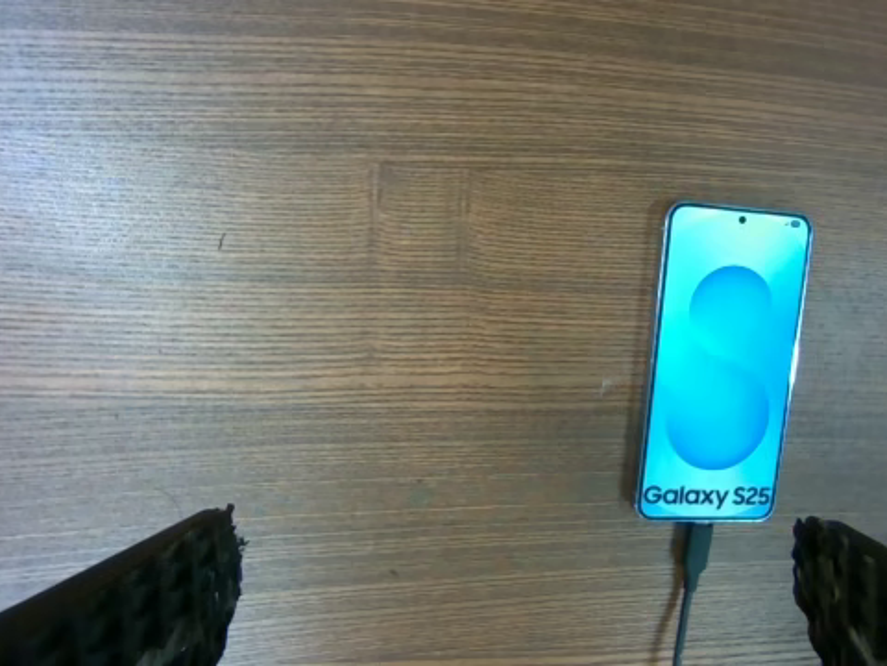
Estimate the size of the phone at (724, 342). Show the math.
Real size ≈ 14.5 cm
Edges: (705, 521), (740, 209)
Size in the image = √((740 - 705)² + (521 - 209)²) = 314 px
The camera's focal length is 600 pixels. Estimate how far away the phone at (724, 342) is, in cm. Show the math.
Depth = focal length × real size / size in the image = 600 × 14.5 / 314 = 27.7 cm
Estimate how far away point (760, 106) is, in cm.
26.9
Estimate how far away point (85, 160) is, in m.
0.22
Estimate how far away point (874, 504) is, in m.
0.31
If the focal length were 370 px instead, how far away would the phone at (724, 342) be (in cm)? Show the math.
Depth = focal length × real size / size in the image = 370 × 14.5 / 314 = 17.1 cm
